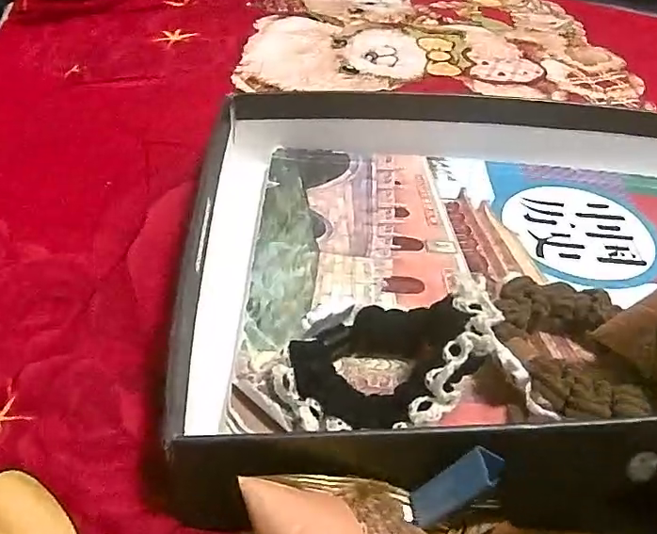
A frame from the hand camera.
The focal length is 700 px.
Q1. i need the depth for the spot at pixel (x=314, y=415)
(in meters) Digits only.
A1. 0.201

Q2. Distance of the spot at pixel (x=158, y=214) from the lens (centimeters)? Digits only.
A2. 30.0

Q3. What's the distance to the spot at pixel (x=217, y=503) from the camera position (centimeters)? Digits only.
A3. 17.5

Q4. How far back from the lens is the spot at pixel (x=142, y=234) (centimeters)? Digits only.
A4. 28.7

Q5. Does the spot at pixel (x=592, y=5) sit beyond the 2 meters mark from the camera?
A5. no

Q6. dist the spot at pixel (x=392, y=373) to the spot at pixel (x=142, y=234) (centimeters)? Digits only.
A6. 13.0

